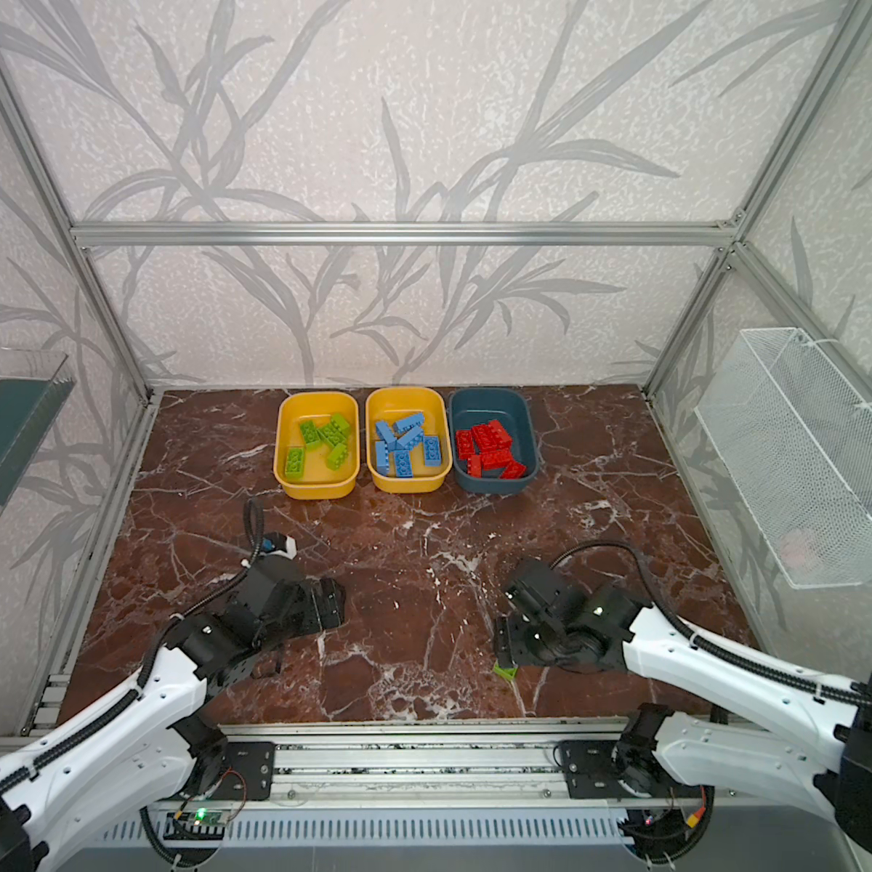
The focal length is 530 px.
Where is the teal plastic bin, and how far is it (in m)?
(519, 422), 1.137 m
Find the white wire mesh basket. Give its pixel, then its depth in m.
(822, 485), 0.658 m
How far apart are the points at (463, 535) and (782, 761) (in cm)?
54.9
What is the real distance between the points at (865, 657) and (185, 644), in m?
0.908
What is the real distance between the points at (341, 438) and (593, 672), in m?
0.616
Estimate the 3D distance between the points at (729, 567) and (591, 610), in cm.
60.2
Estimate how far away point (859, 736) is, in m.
0.419
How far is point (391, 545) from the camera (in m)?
0.982
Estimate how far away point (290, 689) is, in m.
0.826
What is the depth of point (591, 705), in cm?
81.0
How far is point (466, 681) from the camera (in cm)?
83.0
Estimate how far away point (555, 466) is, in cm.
109.9
